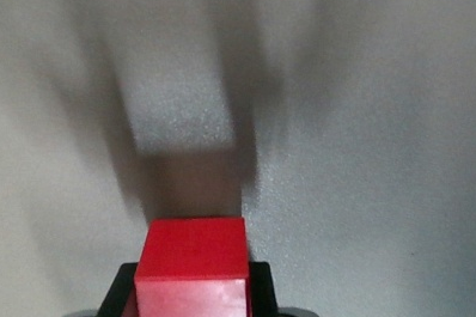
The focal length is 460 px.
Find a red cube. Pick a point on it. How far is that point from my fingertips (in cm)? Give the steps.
Where the fingertips would meet: at (194, 286), depth ≈ 16.4 cm
Red cube: at (195, 302), depth ≈ 13.7 cm
Forward = object depth - fingertip depth = 13.7 - 16.4 = -2.7 cm
Right of the fingertips ≈ 0.2 cm
Down from the fingertips ≈ -0.5 cm
Total distance = √(forward² + right² + down²) = √((-2.7)² + 0.2² + (-0.5)²) = 2.8 cm
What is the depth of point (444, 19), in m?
0.15
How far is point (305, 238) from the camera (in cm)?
18.7
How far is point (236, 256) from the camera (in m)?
0.15
